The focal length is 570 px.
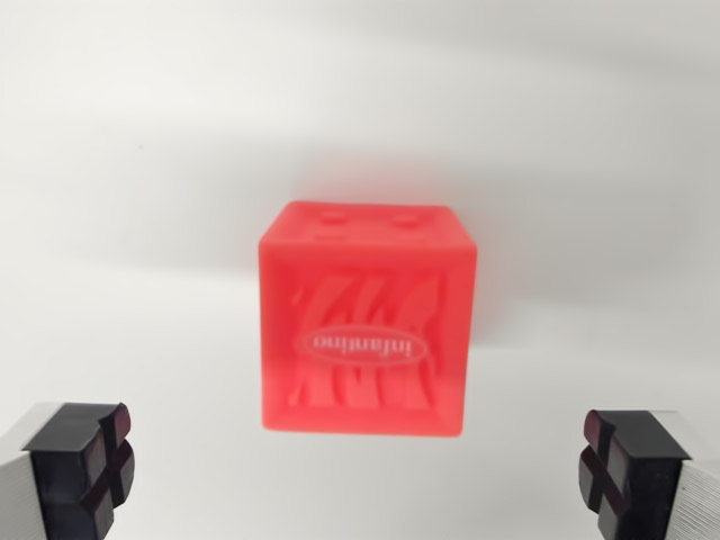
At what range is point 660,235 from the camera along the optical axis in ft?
0.629

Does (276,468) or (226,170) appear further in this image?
(276,468)

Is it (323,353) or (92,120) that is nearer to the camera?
(323,353)

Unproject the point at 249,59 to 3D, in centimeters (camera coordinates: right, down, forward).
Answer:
(-3.7, -6.5, 17.6)

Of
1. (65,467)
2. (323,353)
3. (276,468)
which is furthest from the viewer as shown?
(276,468)

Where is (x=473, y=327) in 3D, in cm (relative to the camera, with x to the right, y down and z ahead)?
(3.7, 2.0, 20.2)

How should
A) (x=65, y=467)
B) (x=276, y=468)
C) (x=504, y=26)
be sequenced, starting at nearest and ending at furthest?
(x=65, y=467), (x=504, y=26), (x=276, y=468)

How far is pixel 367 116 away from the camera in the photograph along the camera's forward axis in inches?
7.11

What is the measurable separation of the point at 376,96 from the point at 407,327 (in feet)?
0.255

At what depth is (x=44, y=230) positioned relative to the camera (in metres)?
0.192

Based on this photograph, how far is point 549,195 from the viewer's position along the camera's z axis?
7.40 inches

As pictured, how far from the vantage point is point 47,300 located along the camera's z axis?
20.0 cm

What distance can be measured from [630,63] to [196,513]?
22.3 centimetres

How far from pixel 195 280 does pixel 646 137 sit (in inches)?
6.13

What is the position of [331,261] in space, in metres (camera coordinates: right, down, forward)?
(-0.009, -0.003, 0.139)

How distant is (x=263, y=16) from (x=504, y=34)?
0.239 ft

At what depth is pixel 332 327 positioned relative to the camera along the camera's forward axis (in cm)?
14.4

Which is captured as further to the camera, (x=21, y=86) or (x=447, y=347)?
(x=21, y=86)

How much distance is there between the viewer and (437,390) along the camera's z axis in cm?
15.0

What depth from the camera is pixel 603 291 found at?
198 mm

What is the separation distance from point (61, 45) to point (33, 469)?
5.45 inches

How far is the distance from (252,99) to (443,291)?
8.9 cm

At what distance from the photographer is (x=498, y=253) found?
0.636ft
